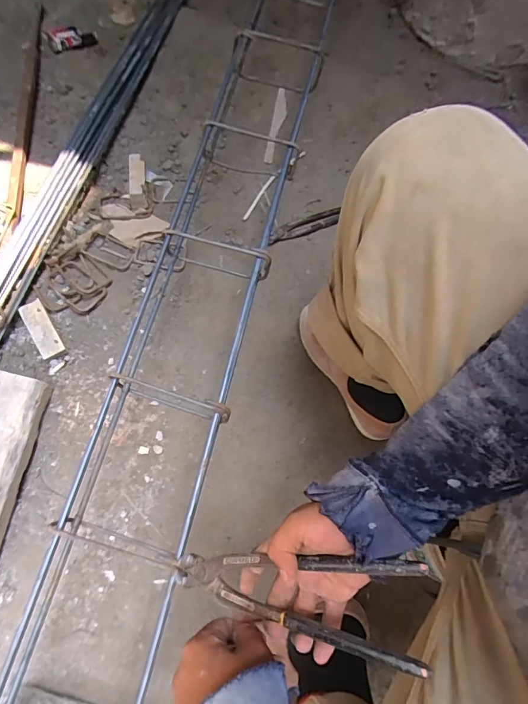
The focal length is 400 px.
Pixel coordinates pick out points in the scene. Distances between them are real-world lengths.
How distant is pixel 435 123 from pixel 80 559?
69.7 centimetres

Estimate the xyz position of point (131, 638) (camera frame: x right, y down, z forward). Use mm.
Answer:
(-198, 428, 546)

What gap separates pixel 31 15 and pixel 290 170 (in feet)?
2.370

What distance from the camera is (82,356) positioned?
0.680 meters

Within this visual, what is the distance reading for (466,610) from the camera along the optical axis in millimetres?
336

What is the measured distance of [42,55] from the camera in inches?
34.48

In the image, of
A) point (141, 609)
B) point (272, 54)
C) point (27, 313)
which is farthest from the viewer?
point (272, 54)

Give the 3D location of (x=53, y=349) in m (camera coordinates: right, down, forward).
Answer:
(-0.363, -0.002, 0.661)

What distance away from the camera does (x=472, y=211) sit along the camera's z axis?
0.317 metres

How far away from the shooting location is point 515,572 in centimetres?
28.4

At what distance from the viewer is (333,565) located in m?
0.320

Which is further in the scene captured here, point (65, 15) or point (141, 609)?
point (65, 15)

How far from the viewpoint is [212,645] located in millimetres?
259

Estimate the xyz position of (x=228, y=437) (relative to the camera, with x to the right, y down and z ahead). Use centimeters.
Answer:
(-6.3, 15.1, 67.2)

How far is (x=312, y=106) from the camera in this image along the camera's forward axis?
3.088 ft

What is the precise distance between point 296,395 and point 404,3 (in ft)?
3.299

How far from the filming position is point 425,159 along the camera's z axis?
0.323 metres

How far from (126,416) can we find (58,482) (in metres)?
0.151

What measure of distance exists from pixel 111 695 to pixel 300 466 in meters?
0.437

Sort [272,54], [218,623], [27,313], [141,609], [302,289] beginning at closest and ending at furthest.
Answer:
[218,623] < [141,609] < [27,313] < [302,289] < [272,54]

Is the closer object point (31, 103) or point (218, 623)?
point (218, 623)

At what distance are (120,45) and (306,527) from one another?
1.087 m

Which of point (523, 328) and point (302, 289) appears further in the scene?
point (302, 289)
